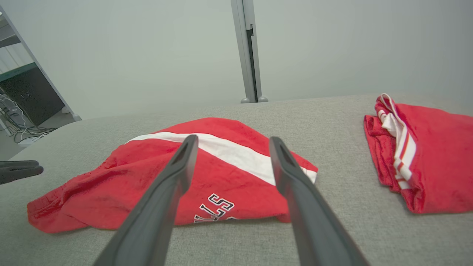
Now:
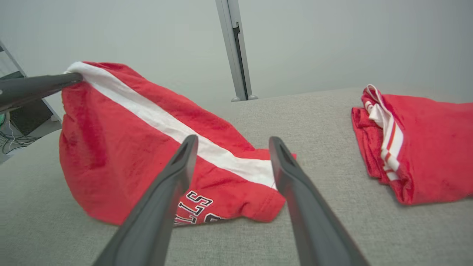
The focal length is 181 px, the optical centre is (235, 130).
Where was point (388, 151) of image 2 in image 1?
[401, 160]
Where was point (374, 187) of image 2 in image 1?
[385, 194]
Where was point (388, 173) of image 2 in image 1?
[400, 182]
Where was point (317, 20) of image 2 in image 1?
[332, 25]
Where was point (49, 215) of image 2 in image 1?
hidden
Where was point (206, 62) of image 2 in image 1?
[218, 63]
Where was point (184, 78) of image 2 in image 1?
[196, 77]
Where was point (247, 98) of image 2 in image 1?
[256, 100]
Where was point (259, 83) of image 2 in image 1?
[269, 85]
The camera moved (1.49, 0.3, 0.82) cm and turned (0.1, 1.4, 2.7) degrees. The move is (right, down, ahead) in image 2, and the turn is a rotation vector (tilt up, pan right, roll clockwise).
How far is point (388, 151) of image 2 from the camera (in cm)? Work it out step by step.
Match in image 1: (401, 160)
Lens distortion: too large to triangulate
Estimated depth ≈ 18.1 cm
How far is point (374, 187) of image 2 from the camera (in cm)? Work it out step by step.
Match in image 1: (385, 194)
Lens distortion: small
With the camera's turn undone = (385, 194) rotated by (-0.1, -1.4, -2.7) degrees = (381, 186)
Disparity in x = 381 - 374 = 7 px, too small to triangulate
Estimated depth ≈ 18.5 cm
